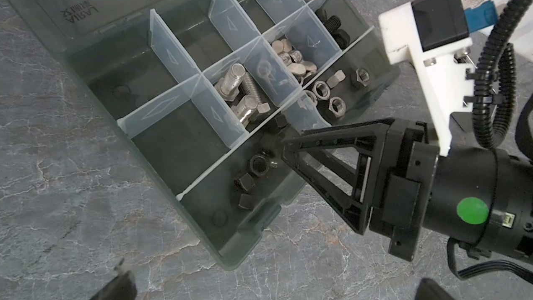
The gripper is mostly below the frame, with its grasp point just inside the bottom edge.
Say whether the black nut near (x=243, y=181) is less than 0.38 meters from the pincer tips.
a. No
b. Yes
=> b. Yes
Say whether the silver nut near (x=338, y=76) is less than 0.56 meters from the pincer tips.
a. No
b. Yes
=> b. Yes
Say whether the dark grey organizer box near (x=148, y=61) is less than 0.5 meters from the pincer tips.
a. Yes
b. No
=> a. Yes
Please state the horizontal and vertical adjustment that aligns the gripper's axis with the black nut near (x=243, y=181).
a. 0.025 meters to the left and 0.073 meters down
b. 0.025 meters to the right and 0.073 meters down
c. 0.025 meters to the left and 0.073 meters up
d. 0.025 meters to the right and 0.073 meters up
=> a. 0.025 meters to the left and 0.073 meters down
